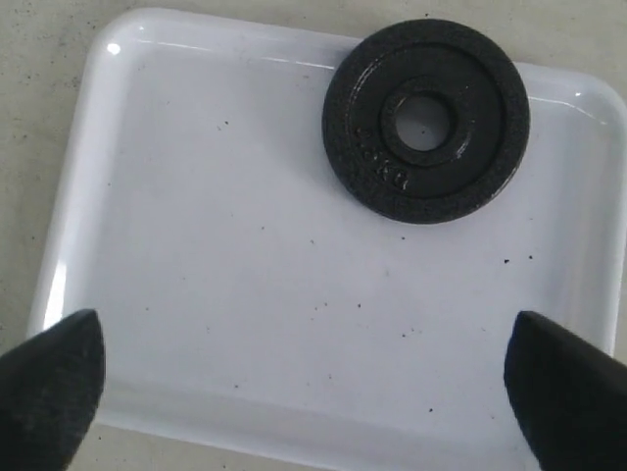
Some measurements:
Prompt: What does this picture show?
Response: A black ring-shaped weight plate rests at the upper edge of a white rectangular tray, with two dark gripper fingers showing at the lower sides.

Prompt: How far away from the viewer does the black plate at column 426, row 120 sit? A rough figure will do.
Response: Maybe 220 millimeters.

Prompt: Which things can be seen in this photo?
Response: A white tray, a black weight plate, two dark gripper fingers and a pale speckled surface are in view.

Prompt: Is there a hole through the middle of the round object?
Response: Yes, it has a round hole in its centre.

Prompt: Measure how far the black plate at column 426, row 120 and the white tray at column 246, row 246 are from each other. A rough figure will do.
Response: Somewhere around 102 millimeters.

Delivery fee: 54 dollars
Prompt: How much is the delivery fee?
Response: The delivery fee is 54 dollars.

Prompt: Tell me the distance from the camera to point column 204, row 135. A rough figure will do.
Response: I'd estimate 237 millimeters.

